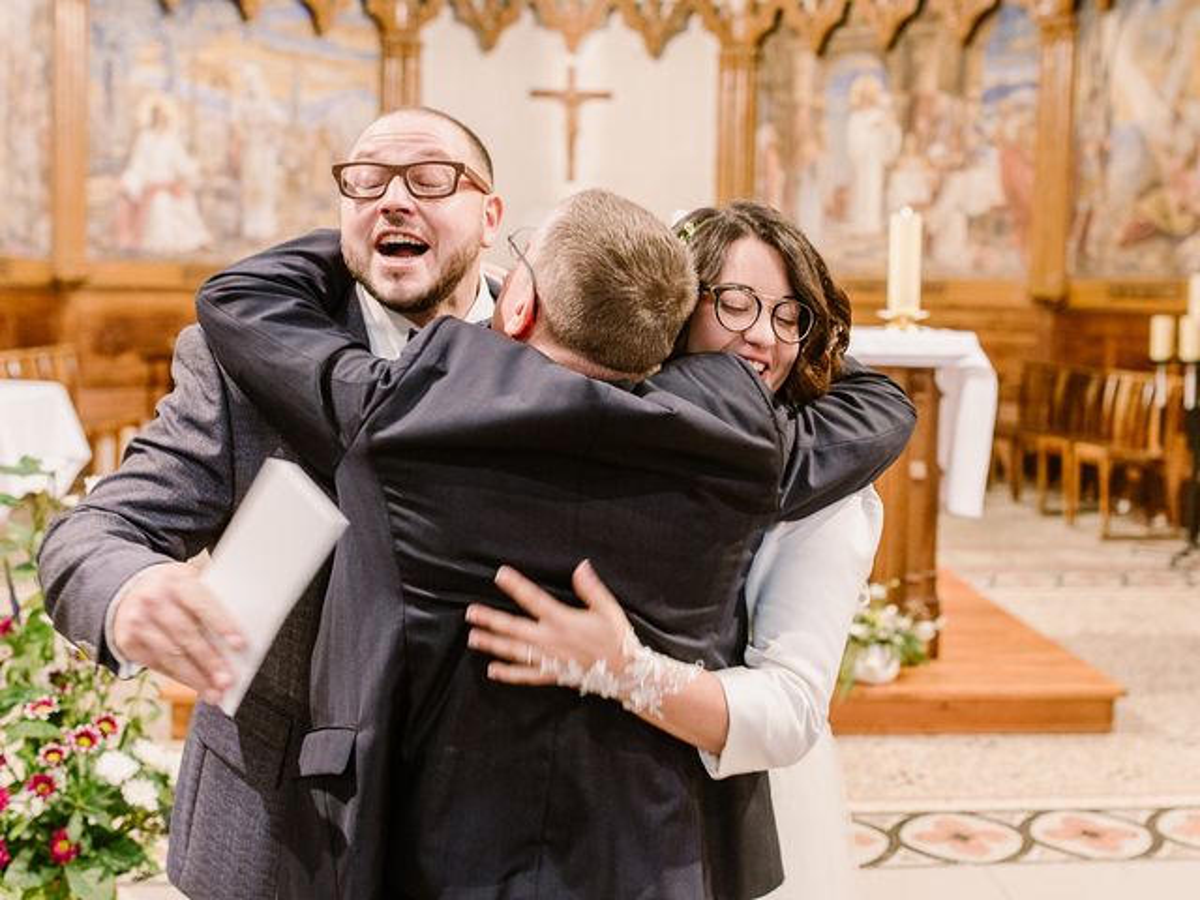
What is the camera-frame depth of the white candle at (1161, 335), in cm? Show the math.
Edges: (1163, 314), (1162, 363)
Physical size parallel to the image plane ≈ 28.7 cm
Apparent size = √((1163 - 1162)² + (363 - 314)²) = 49 px
Focal length ≈ 1390 px
Distance = focal length · physical size / apparent size = 1390 · 28.7 / 49 = 814.1 cm
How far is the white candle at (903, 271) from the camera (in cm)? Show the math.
Edges: (908, 206), (902, 322)
Physical size parallel to the image plane ≈ 41.0 cm
Apparent size = √((908 - 902)² + (322 - 206)²) = 116 px
Distance = focal length · physical size / apparent size = 1390 · 41.0 / 116 = 491.3 cm
